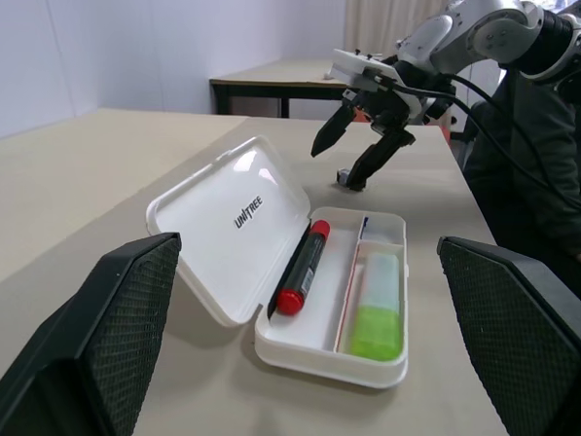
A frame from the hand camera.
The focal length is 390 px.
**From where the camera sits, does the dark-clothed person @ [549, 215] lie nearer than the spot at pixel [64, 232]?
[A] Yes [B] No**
B

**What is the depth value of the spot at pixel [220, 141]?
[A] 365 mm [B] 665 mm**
B

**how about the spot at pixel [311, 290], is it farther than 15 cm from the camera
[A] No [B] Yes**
B

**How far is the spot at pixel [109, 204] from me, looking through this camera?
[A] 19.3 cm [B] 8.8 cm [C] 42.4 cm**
C

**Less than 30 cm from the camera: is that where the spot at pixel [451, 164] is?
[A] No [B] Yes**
A

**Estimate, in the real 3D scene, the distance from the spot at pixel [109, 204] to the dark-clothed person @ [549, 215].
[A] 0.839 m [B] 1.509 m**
A

